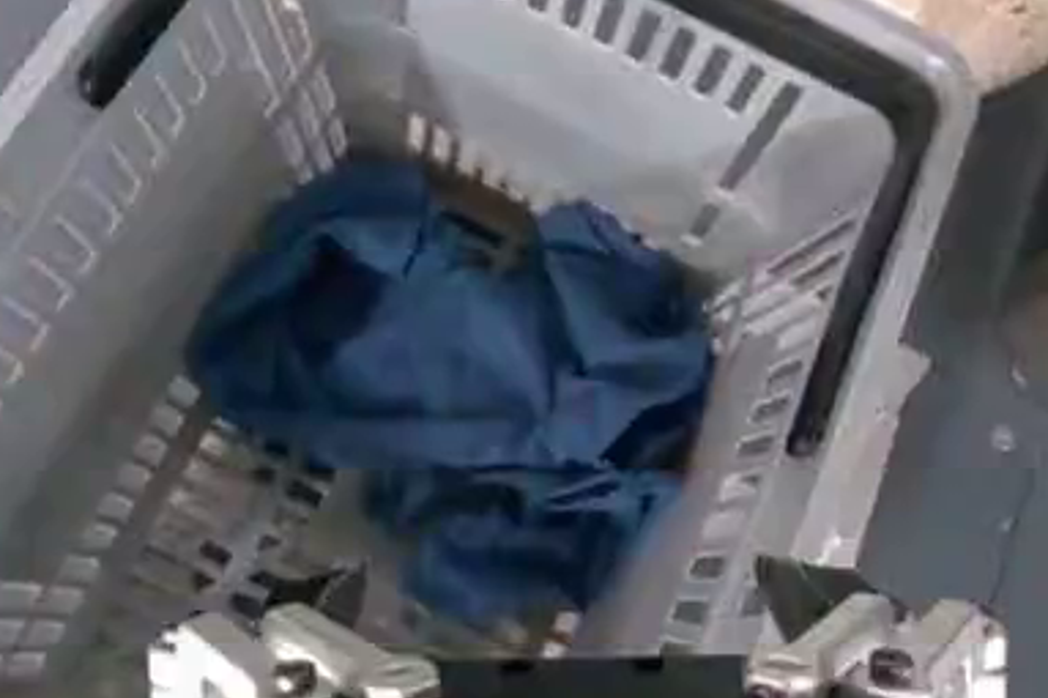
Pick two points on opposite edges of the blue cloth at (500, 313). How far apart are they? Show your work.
Physical span ≈ 19.7 cm
Edge pixels: (367, 498), (580, 203)
Span in the image = √((580 - 367)² + (498 - 203)²) = 364 px
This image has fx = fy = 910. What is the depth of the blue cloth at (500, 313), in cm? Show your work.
Depth = focal length × physical span / span in the image = 910 × 19.7 / 364 = 49.2 cm
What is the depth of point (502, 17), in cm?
40.5
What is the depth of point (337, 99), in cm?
49.5
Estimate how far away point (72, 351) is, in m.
0.377
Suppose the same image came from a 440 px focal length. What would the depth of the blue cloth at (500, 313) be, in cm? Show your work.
Depth = focal length × physical span / span in the image = 440 × 19.7 / 364 = 23.8 cm
